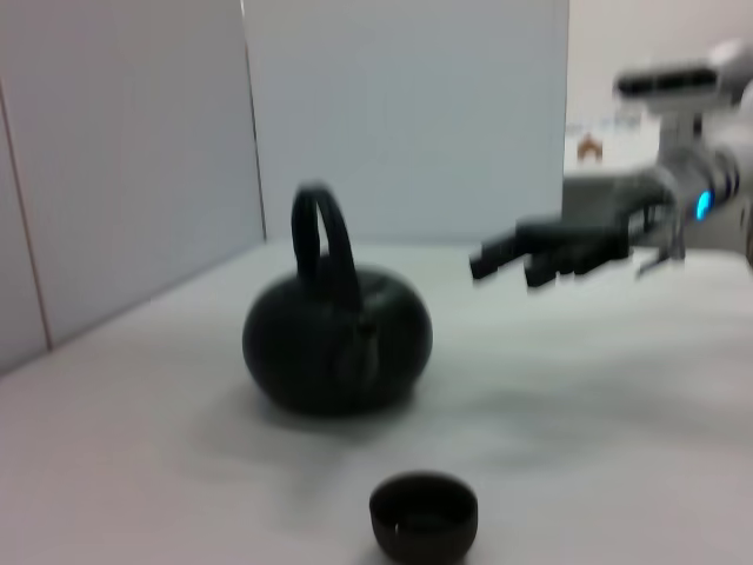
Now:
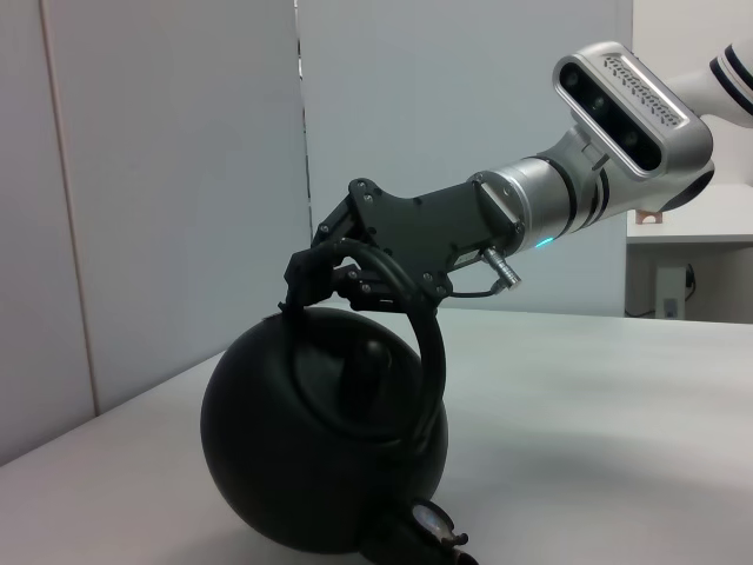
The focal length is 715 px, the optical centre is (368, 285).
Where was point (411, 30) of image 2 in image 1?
out of view
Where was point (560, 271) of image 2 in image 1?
[500, 206]
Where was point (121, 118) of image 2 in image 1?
[58, 51]
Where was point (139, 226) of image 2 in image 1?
[81, 163]
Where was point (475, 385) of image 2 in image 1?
hidden
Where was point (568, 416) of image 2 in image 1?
[504, 341]
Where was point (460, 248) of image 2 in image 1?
moved
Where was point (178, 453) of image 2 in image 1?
[132, 386]
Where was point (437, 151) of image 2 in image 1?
[381, 87]
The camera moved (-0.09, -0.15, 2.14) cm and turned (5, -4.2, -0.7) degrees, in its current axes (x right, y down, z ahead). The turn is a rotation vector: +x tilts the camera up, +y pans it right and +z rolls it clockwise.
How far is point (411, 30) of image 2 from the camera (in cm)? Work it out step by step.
In image 1: out of view, so can't triangulate
Depth by eye ≈ 86.7 cm
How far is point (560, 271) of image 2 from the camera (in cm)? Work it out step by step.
In image 1: (500, 206)
Lens distortion: small
With the camera's turn undone = (500, 206) rotated by (-5, 4.2, 0.7) degrees = (555, 270)
Shift in x = 555 - 560 = -5 px, too small to triangulate
Depth by eye ≈ 86.6 cm
